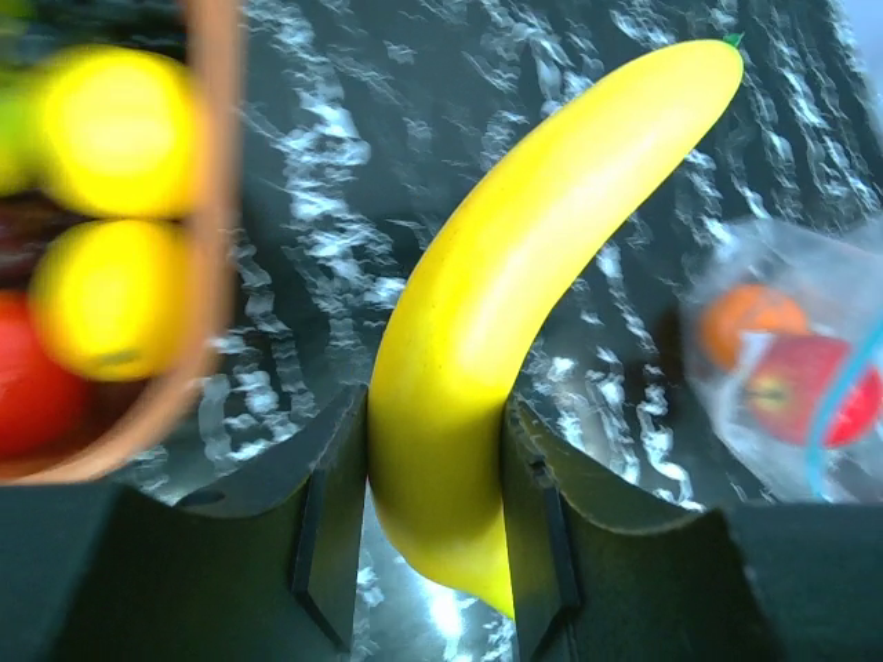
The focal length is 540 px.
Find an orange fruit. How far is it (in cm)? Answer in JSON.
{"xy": [752, 306], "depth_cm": 40.1}
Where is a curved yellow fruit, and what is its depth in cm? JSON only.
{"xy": [519, 240], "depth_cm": 11.7}
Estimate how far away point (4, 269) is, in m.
0.266
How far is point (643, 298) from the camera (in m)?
0.464
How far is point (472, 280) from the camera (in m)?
0.117
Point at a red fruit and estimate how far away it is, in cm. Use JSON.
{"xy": [42, 396], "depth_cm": 23.2}
